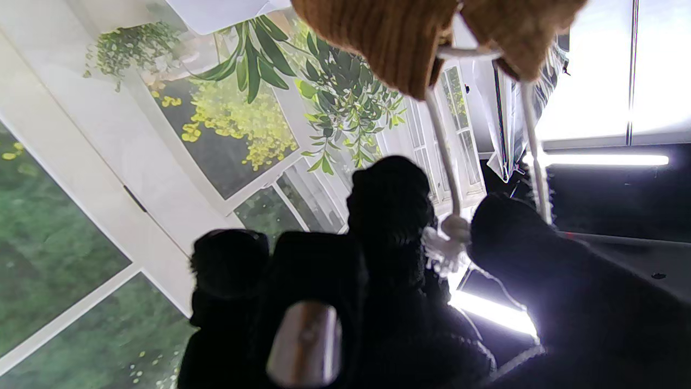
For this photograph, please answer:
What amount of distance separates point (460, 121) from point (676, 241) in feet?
10.223

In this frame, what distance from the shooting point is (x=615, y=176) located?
9.968 feet

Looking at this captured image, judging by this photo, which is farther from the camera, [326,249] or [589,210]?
[589,210]

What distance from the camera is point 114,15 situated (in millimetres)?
348

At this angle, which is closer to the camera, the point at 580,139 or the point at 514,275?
the point at 514,275

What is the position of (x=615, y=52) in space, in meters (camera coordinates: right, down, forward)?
(2.114, -1.114, 2.231)

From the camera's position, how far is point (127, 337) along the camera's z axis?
14.21 inches

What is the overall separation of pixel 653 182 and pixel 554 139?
0.962m

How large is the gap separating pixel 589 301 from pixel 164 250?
1.459ft

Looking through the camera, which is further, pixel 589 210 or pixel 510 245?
pixel 589 210

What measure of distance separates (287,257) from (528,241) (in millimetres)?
70

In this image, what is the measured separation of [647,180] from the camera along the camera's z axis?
111.25 inches

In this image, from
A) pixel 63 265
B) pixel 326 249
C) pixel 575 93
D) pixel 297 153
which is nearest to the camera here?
pixel 326 249

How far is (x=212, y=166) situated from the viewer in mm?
447

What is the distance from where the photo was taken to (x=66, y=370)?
1.045 ft

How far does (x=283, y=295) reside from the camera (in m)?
0.065

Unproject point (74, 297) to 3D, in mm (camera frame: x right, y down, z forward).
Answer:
(-294, 112, 327)

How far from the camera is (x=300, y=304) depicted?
63mm

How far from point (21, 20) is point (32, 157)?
135 millimetres

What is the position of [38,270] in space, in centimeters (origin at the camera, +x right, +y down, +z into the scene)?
(-31.3, 7.7, 30.6)

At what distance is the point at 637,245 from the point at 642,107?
127.9cm

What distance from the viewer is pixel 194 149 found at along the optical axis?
42.6 centimetres

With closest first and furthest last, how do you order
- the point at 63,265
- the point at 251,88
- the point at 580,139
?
the point at 63,265, the point at 251,88, the point at 580,139
